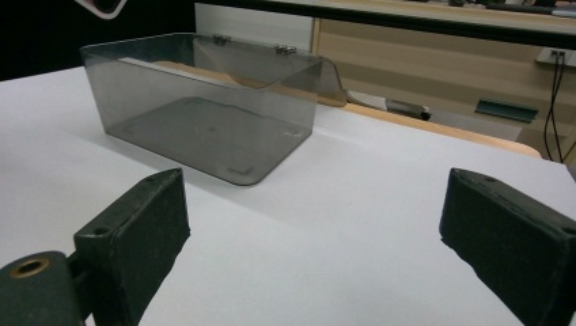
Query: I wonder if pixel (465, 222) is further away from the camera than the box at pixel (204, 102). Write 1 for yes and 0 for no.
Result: 0
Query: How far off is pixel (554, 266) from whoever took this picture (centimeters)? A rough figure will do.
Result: 6 cm
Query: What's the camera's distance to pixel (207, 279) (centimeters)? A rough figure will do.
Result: 20 cm
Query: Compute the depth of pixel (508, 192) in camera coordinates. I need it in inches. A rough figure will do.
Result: 3 in
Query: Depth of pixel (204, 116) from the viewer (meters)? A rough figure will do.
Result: 0.26 m
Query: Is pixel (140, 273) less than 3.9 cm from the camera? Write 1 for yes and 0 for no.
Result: 0
